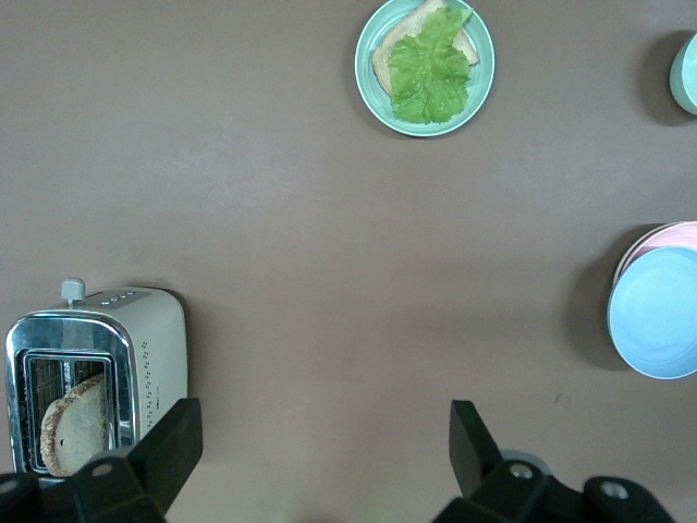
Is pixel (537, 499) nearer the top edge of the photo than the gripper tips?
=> No
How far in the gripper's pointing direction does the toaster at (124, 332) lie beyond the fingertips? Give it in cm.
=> About 32.8 centimetres
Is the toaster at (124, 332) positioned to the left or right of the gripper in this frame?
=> Left
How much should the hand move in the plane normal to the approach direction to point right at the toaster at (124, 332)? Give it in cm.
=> Left: 25.9 centimetres, then down: 4.5 centimetres
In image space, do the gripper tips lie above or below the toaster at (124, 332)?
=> Below
